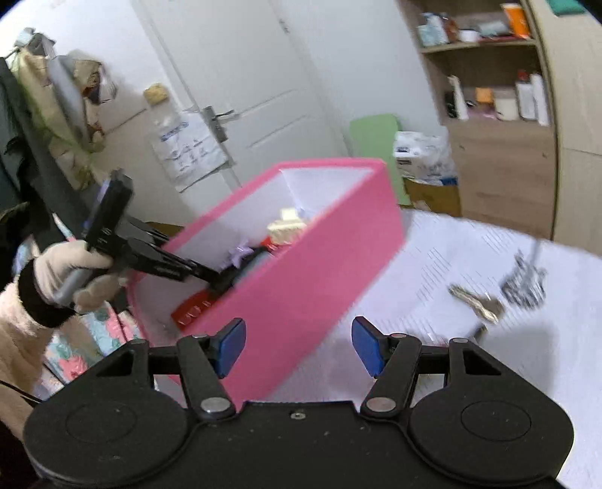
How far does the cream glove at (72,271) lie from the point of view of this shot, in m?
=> Maybe 0.260 metres.
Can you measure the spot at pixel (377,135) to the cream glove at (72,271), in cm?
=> Somewhere around 164.9 centimetres.
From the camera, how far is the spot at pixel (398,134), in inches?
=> Its depth is about 49.5 inches.
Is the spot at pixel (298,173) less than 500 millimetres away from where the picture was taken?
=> yep
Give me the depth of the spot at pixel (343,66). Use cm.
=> About 132.5 centimetres from the camera.
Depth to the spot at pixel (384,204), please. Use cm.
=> 28.3 centimetres.
